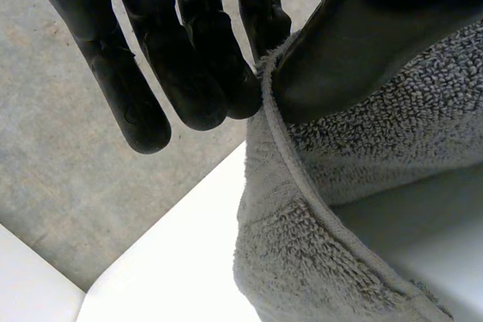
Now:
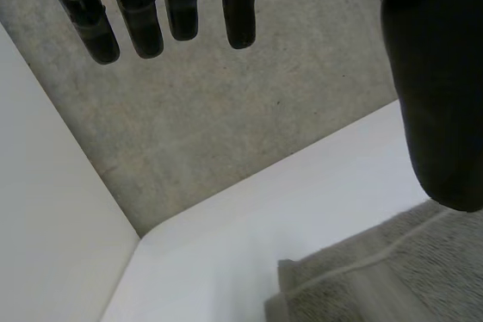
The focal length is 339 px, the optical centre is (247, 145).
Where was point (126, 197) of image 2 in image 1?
[62, 259]
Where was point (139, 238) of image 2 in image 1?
[84, 292]
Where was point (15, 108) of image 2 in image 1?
out of view
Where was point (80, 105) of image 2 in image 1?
out of view
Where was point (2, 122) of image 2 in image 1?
out of view
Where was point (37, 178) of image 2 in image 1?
out of view
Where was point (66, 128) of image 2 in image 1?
out of view
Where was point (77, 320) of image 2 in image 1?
out of view
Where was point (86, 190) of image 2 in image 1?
[18, 264]
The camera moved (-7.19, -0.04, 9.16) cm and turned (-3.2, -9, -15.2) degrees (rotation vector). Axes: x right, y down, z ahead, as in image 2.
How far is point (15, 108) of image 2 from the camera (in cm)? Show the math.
Match in image 1: out of view, so can't triangulate
Depth by eye ≈ 48.5 cm
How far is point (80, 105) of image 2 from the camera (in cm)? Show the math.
Match in image 1: out of view, so can't triangulate
Depth by eye ≈ 60.6 cm
